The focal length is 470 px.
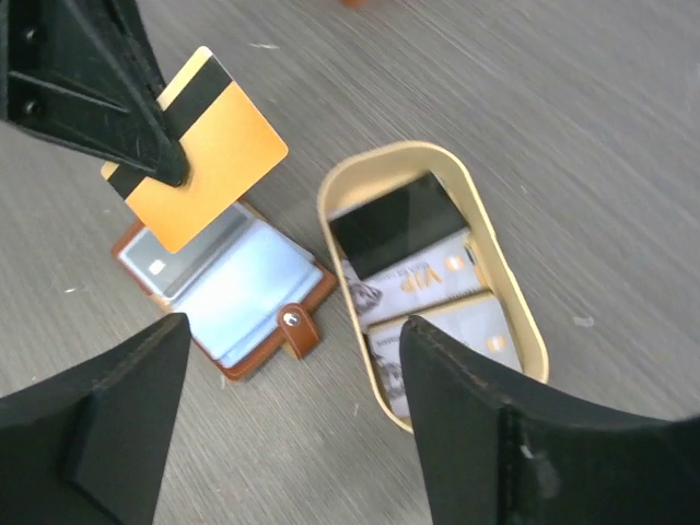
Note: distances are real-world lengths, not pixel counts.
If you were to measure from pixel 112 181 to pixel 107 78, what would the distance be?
5.2cm

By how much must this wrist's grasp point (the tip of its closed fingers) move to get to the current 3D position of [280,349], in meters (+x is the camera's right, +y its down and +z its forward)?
(-0.031, 0.042, 0.184)

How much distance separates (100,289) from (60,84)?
20.9 centimetres

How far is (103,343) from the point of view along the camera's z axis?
340 millimetres

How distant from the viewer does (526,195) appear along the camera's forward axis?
360 millimetres

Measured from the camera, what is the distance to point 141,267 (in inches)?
13.62

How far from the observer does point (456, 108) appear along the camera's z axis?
38.8 cm

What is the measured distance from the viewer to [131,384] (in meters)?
0.096

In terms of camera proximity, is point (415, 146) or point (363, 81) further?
point (363, 81)

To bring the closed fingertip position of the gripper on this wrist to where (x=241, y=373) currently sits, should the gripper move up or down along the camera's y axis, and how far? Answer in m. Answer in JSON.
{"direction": "down", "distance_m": 0.055}

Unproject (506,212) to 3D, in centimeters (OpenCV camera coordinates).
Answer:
(11.3, -3.6, 35.6)

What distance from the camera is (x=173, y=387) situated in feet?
0.420

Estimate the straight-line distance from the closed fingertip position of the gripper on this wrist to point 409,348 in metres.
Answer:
0.037

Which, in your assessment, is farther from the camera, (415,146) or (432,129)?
(432,129)

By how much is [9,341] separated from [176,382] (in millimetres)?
307

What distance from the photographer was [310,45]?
42.0cm

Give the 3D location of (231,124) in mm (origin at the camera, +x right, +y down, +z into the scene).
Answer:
(-49, -57, 192)

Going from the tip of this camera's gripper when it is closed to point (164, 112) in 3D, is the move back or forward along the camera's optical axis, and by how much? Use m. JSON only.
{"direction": "forward", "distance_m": 0.047}

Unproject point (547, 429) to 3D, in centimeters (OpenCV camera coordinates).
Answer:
(2.6, 2.2, 6.5)

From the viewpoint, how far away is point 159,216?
8.58 inches

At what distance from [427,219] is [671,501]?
0.295 meters

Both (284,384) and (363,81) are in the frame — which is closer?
(284,384)

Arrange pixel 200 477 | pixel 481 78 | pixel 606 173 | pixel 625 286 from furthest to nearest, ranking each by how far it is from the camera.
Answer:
pixel 481 78 > pixel 606 173 > pixel 625 286 > pixel 200 477

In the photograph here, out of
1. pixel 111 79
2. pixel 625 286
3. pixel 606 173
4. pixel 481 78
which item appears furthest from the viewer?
pixel 481 78

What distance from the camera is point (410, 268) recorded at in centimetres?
32.9

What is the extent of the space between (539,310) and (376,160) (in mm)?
150

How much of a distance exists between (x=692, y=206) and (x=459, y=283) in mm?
173
